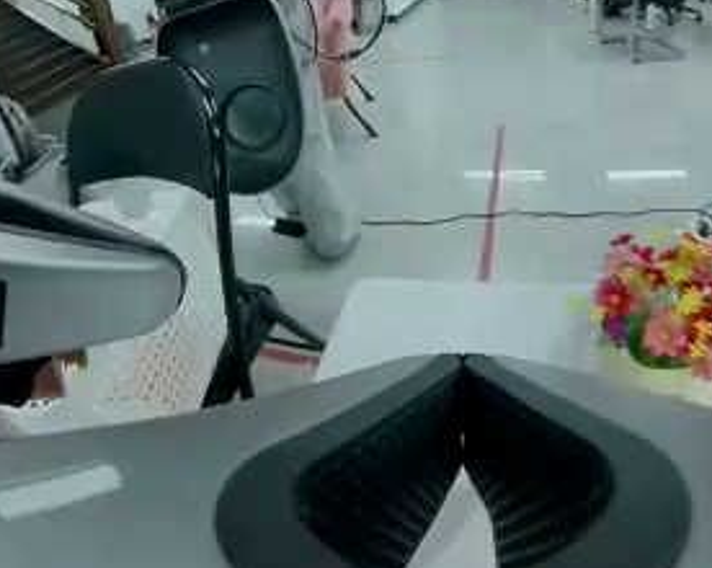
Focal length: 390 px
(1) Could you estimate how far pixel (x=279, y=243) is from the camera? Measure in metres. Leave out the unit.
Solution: 1.46
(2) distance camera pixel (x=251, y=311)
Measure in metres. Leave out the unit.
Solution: 0.63
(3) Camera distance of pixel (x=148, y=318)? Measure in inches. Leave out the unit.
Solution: 5
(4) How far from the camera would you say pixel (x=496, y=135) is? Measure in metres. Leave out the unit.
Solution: 1.55
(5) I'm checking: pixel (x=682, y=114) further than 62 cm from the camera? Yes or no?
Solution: Yes
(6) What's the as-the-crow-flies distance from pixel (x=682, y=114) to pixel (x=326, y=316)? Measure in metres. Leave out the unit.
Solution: 1.77
